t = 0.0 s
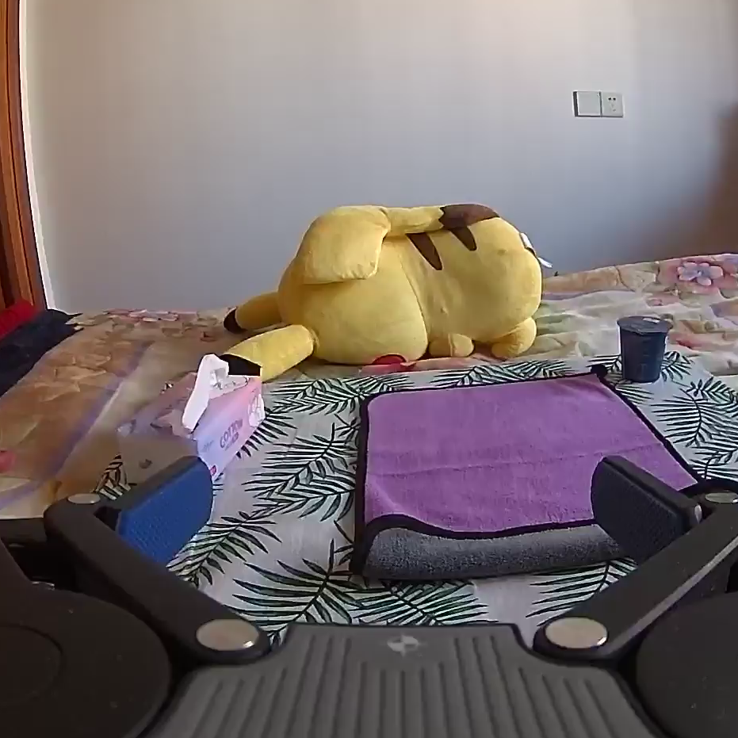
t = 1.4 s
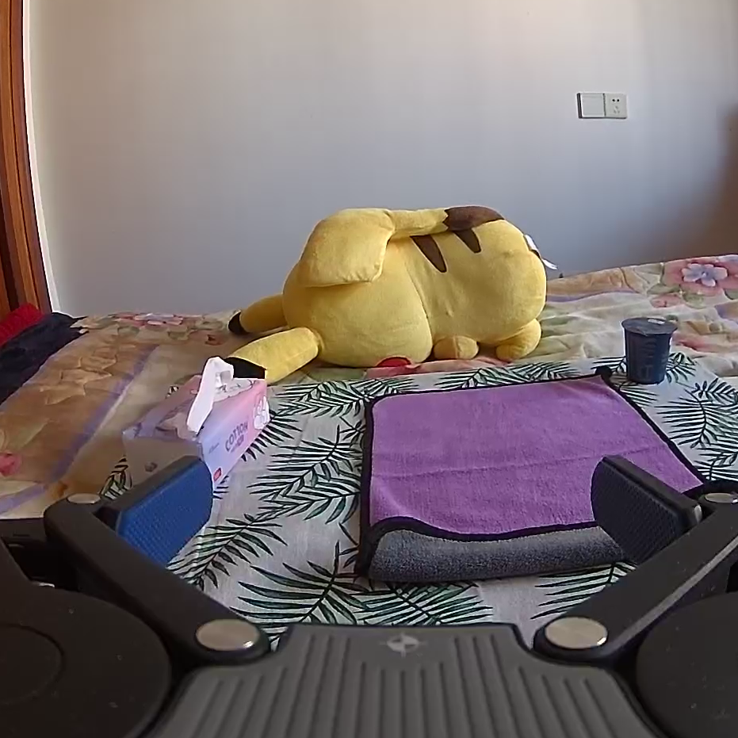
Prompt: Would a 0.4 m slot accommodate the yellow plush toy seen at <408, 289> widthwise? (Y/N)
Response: Y

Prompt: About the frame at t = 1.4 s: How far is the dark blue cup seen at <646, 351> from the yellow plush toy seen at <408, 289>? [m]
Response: 0.333 m

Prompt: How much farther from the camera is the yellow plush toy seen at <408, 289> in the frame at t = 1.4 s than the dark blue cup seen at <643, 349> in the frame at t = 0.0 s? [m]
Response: 0.170 m

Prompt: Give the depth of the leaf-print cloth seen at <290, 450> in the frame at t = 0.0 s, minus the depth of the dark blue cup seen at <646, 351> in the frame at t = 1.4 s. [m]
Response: -0.093 m

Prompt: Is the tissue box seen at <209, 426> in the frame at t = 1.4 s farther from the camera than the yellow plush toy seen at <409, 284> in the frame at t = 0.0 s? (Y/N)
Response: N

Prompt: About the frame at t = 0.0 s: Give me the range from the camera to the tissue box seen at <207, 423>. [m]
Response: 0.492 m

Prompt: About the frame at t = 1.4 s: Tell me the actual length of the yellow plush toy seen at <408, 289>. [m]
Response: 0.377 m

